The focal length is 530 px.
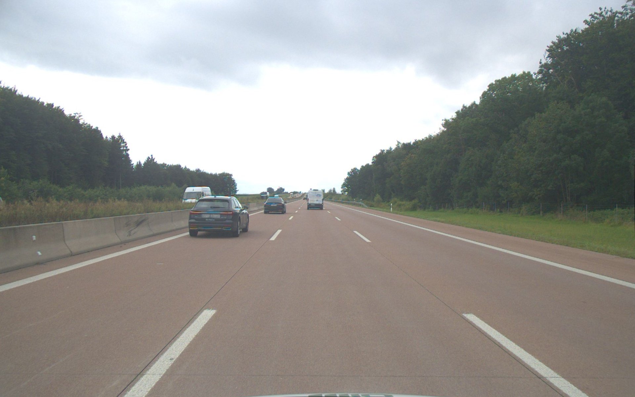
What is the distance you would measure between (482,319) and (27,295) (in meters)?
6.67

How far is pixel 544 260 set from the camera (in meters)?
13.8

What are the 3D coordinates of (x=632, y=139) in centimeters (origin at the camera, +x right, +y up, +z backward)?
(3808, 659, -6570)

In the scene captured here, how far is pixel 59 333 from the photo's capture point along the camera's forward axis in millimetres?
5988

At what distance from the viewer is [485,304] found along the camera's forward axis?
7.91 metres

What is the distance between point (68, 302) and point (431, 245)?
40.8 feet

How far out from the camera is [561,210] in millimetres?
63082

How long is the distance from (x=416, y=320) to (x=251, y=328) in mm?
2094

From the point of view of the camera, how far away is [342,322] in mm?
6684

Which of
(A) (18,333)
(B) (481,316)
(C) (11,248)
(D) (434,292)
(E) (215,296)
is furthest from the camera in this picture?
(C) (11,248)

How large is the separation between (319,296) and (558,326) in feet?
11.3

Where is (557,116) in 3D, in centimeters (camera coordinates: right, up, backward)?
(2875, 920, -6550)

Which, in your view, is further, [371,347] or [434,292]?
[434,292]

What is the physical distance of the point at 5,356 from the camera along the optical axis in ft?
16.5

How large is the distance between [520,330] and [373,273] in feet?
16.1

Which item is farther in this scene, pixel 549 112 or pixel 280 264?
pixel 549 112

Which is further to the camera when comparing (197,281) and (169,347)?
(197,281)

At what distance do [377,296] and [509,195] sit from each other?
233ft

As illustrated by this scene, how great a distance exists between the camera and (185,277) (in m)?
10.1

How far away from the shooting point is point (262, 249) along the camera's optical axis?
15877mm

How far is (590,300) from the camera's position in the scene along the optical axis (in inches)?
330

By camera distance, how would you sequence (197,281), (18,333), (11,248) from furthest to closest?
1. (11,248)
2. (197,281)
3. (18,333)

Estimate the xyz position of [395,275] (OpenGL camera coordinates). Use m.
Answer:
(1.46, -1.54, -10.73)
